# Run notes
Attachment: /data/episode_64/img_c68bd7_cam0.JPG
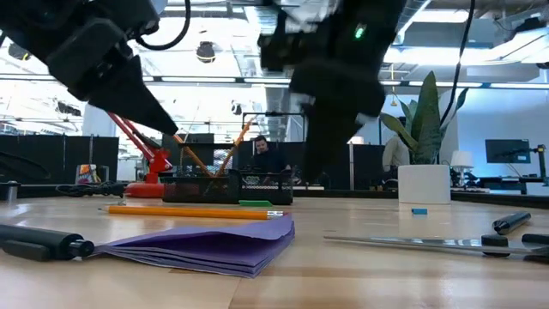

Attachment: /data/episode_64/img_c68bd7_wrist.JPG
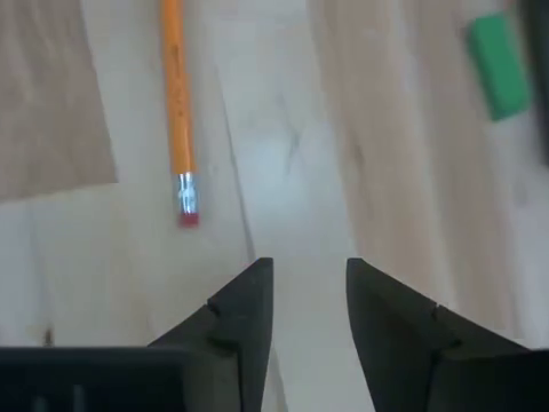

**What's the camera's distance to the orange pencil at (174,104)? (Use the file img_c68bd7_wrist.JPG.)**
Approximately 0.141 meters.

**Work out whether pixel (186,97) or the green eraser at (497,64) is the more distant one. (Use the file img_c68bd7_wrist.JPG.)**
The green eraser at (497,64).

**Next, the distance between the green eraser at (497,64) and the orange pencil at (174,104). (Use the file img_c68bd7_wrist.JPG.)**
Approximately 0.152 meters.

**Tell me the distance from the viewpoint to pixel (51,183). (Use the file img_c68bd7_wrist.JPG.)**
Approximately 0.130 meters.

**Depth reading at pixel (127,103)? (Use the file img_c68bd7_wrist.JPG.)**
Approximately 0.137 meters.

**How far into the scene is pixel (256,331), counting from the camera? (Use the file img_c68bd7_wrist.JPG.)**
Approximately 0.072 meters.

